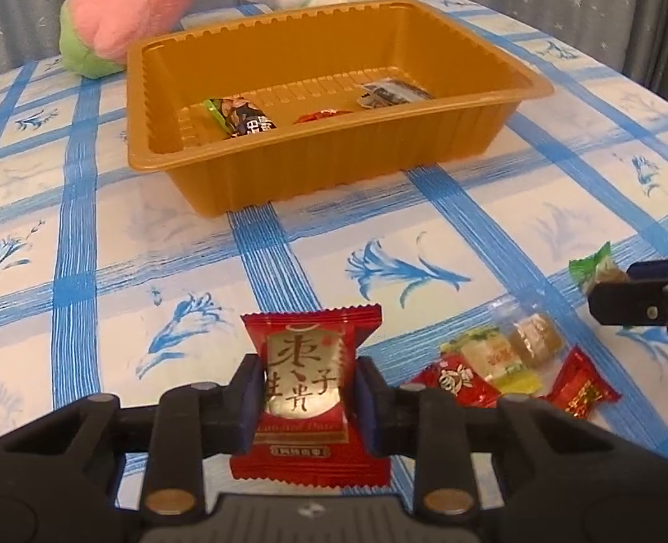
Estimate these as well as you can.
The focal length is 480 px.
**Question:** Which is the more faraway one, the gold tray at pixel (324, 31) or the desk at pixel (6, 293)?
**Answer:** gold tray

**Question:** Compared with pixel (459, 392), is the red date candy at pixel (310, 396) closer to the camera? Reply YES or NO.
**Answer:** YES

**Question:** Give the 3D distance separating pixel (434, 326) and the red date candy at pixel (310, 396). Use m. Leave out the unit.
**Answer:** 0.106

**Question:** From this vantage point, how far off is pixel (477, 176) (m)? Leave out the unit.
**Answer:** 0.313

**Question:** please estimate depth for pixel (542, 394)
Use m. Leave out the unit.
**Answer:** 0.190

